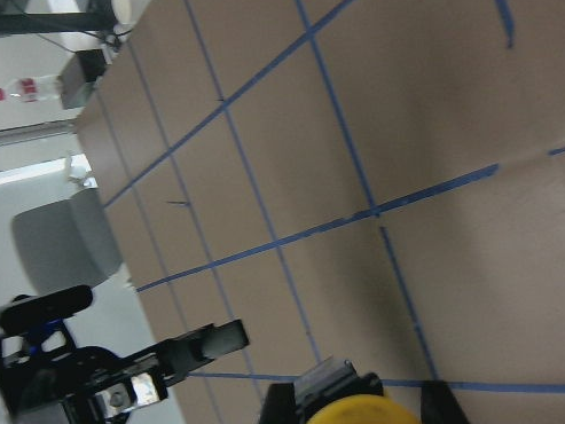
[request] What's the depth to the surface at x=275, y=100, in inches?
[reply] 30.1 inches
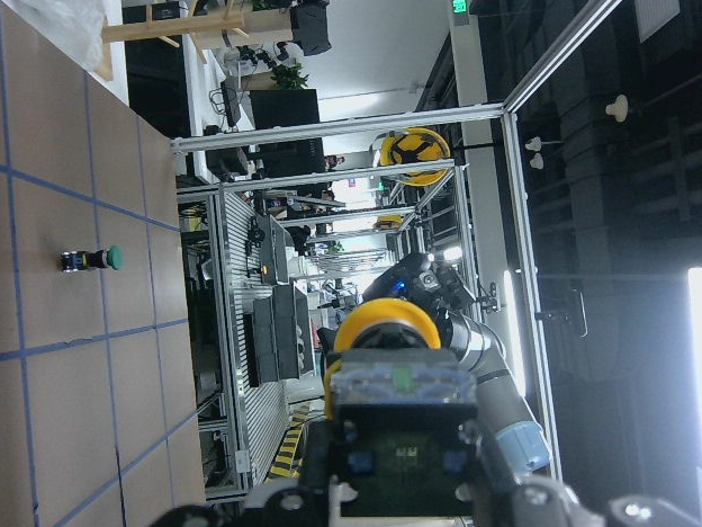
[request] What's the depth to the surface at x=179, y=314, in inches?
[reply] 52.0 inches
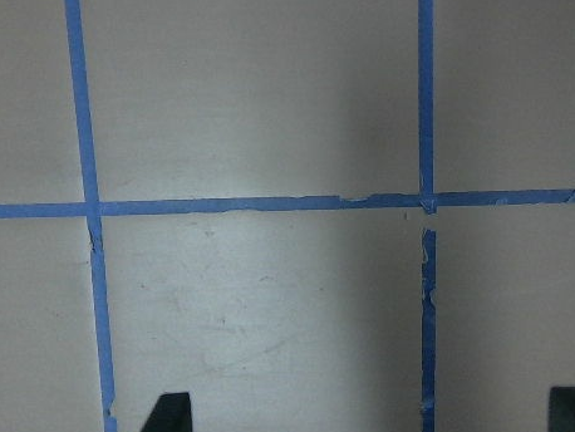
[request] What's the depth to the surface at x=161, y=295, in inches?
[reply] 17.3 inches
